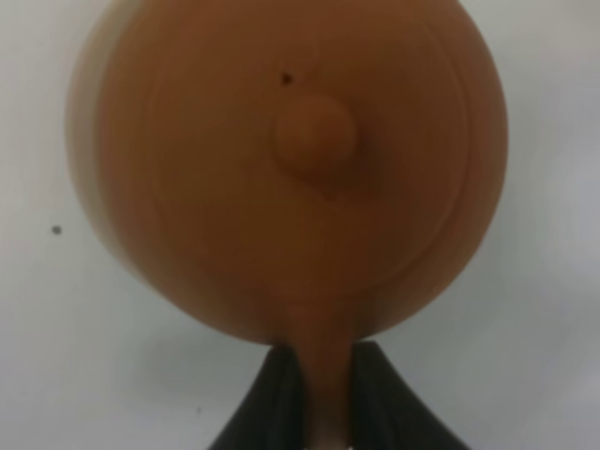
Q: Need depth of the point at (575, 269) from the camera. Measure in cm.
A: 21.3 cm
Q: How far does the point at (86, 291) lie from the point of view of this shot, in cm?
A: 18.4 cm
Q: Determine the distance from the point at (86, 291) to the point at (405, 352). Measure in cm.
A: 11.0 cm
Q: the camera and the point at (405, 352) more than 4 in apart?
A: yes
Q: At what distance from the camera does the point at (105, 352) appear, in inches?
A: 7.4 in
